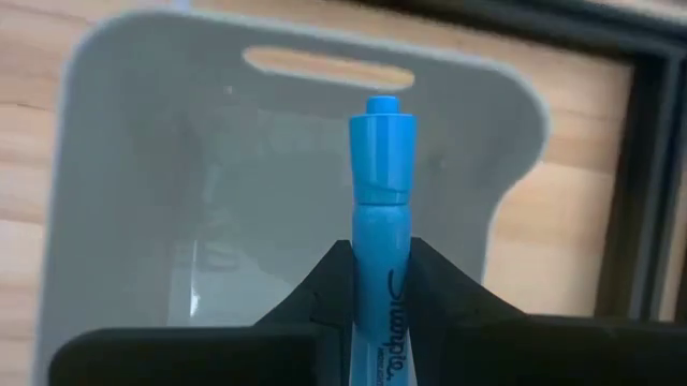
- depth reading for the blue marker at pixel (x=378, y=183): 0.088 m
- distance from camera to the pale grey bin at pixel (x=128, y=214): 0.126 m
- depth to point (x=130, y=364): 0.035 m
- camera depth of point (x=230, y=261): 0.172 m
